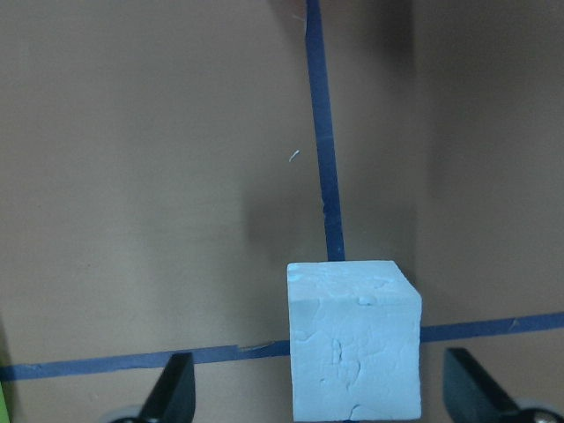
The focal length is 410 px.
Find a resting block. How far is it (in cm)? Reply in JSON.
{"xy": [355, 310], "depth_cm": 18.0}
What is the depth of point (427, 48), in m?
0.217
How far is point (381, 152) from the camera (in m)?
0.227
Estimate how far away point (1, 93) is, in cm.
22.6
